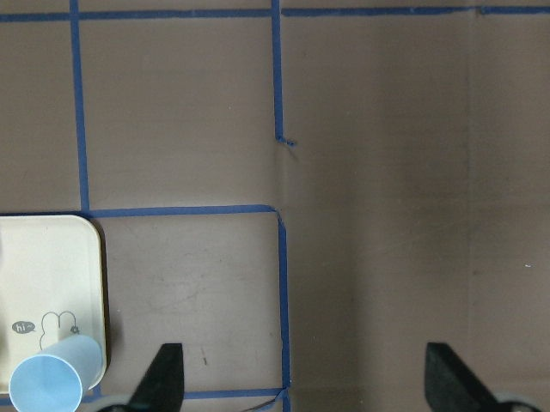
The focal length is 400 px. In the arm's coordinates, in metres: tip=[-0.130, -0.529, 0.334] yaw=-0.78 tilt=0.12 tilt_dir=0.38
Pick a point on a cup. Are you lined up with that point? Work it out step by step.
Cup: at (52, 379)
Where the gripper would land: (277, 252)
Error right in the picture ≈ -0.272 m
Error up in the picture ≈ -0.142 m
Picture right, in the arm's axes = (cos(yaw), sin(yaw)) = (cos(-0.78), sin(-0.78)) = (0.711, -0.703)
Picture up, in the arm's axes = (-sin(yaw), cos(yaw)) = (0.703, 0.711)
Move = error right × picture right + error up × picture up = -0.272 × (0.711, -0.703) + (-0.142) × (0.703, 0.711) = (-0.293, 0.090) m
New position = tip + move = (-0.130, -0.529) + (-0.293, 0.090) = (-0.423, -0.439) m
Distance to move = √((-0.293)² + 0.090²) = 0.307 m
Lined up (within 0.02 m)? 0.307 ≥ 0.02, so no
